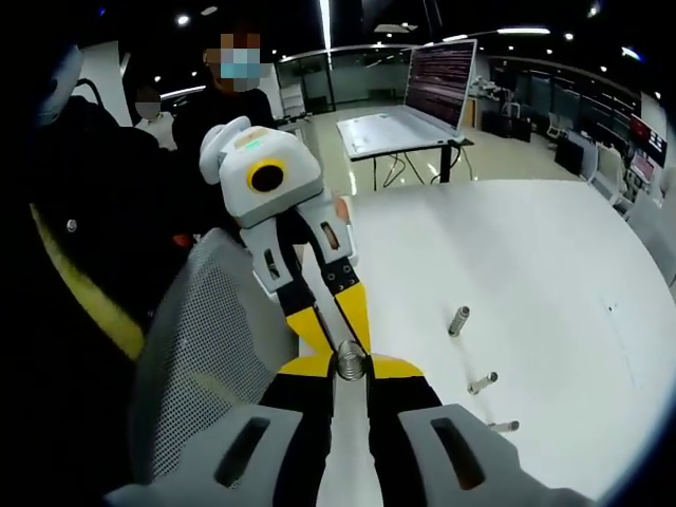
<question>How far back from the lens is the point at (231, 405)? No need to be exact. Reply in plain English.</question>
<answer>Maybe 0.2 m.</answer>
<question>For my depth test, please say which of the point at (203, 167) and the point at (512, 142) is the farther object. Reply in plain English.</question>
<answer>It would be the point at (512, 142).</answer>
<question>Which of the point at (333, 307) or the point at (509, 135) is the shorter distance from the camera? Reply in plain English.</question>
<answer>The point at (333, 307) is closest.</answer>
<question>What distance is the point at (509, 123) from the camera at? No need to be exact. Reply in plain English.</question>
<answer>Its depth is about 2.9 m.</answer>
